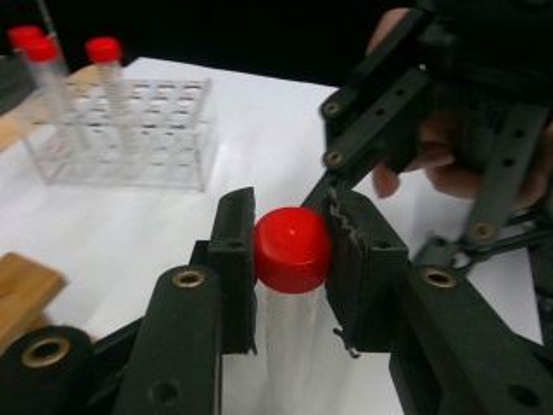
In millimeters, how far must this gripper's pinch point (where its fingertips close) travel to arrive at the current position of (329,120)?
64

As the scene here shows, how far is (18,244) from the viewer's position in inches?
11.44

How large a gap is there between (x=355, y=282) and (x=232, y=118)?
15.18 inches

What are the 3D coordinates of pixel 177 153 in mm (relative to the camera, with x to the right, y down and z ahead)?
(-85, -46, 315)

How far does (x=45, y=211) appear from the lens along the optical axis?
31.8cm

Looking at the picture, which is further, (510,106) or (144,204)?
(144,204)

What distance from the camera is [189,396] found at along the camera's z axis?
0.046m

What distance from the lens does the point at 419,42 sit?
147 millimetres

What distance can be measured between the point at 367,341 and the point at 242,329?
2.6 centimetres

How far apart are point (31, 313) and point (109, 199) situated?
0.609ft

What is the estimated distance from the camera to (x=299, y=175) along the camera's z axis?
1.187ft

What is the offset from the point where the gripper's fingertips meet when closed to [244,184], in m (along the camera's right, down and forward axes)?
(-0.034, -0.030, 0.238)

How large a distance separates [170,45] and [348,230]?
1357 mm

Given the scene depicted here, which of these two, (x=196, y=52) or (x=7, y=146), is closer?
(x=7, y=146)

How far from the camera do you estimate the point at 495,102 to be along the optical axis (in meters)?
0.140

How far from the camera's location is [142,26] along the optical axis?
127.8 centimetres

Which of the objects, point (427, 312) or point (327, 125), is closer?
point (427, 312)

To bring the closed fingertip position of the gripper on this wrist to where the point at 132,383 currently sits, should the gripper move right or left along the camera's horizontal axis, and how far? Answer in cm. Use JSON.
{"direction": "left", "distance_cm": 2.2}

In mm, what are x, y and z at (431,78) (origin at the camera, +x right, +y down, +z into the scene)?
(59, -49, 147)

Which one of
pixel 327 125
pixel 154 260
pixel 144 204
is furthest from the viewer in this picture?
pixel 144 204

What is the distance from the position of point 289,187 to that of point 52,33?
102.86 inches

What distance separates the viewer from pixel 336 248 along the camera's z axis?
89 mm

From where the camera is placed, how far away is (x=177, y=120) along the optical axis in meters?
0.301

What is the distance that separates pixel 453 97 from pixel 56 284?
19.0cm

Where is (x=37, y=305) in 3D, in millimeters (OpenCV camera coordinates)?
(-107, 43, 160)

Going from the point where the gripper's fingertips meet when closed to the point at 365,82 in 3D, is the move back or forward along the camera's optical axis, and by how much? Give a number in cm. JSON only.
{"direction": "forward", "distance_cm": 4.2}

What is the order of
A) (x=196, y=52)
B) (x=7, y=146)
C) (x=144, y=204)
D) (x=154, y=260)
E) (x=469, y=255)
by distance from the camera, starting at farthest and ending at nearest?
1. (x=196, y=52)
2. (x=7, y=146)
3. (x=144, y=204)
4. (x=154, y=260)
5. (x=469, y=255)
